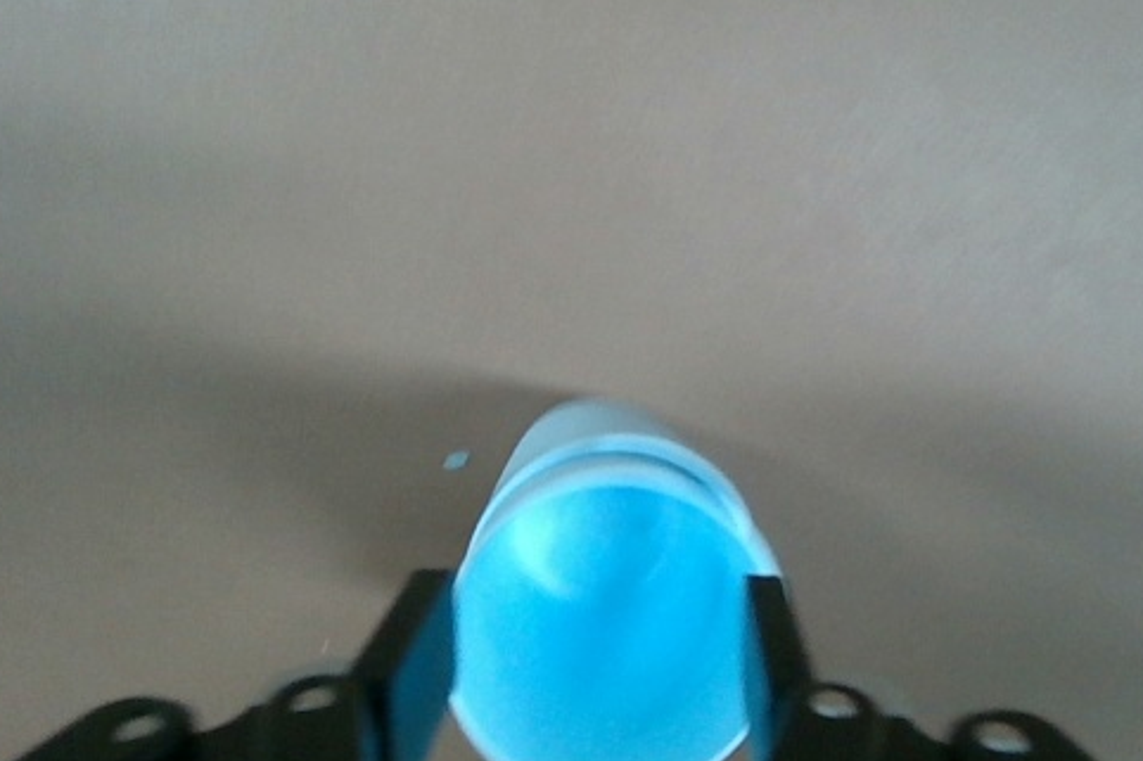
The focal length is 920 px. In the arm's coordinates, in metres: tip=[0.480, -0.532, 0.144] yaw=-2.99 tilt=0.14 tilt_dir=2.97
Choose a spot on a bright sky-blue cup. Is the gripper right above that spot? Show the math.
Bright sky-blue cup: at (617, 546)
Going straight down, the gripper lands at: (566, 436)
Gap right in the image ~ 0.014 m
Gap up in the image ~ -0.027 m
Image right, in the arm's axes = (cos(yaw), sin(yaw)) = (cos(-2.99), sin(-2.99)) = (-0.989, -0.151)
Image up, in the arm's axes = (-sin(yaw), cos(yaw)) = (0.151, -0.989)
Move = gap right * image right + gap up * image up = 0.014 * (-0.989, -0.151) + (-0.027) * (0.151, -0.989) = (-0.018, 0.025) m
New position = tip + move = (0.480, -0.532) + (-0.018, 0.025) = (0.462, -0.507) m
Length of the move = sqrt((-0.018)**2 + 0.025**2) = 0.031 m
Lined up (within 0.02 m)? 0.031 >= 0.02, so no
